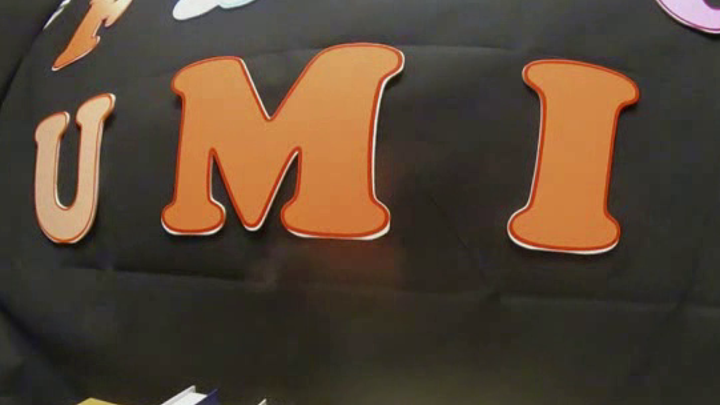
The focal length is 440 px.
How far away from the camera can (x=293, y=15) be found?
611 millimetres

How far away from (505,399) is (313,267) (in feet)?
1.176

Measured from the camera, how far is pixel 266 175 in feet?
1.962

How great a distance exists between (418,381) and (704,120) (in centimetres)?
62.6

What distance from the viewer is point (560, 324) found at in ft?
1.692

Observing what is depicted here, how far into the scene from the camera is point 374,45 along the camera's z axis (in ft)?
1.874

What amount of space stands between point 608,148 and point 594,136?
2.7cm

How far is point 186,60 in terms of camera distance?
649 millimetres

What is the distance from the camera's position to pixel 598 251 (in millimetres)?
504

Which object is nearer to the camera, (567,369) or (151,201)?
(567,369)

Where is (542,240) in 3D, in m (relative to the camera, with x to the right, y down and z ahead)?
(0.236, 0.050, 0.520)

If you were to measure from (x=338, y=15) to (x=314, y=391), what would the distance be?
648 millimetres

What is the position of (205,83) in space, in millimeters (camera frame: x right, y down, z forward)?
(-249, -226, 630)

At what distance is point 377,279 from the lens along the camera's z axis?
0.573 m

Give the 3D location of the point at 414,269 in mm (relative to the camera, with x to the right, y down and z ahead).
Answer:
(72, 101, 559)

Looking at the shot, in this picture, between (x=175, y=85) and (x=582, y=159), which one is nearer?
(x=582, y=159)

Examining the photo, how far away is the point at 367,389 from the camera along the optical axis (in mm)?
585

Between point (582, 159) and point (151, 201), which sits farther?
point (151, 201)

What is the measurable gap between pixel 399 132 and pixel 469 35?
188 millimetres

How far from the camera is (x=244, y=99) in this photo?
609 mm

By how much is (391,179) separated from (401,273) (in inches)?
5.66
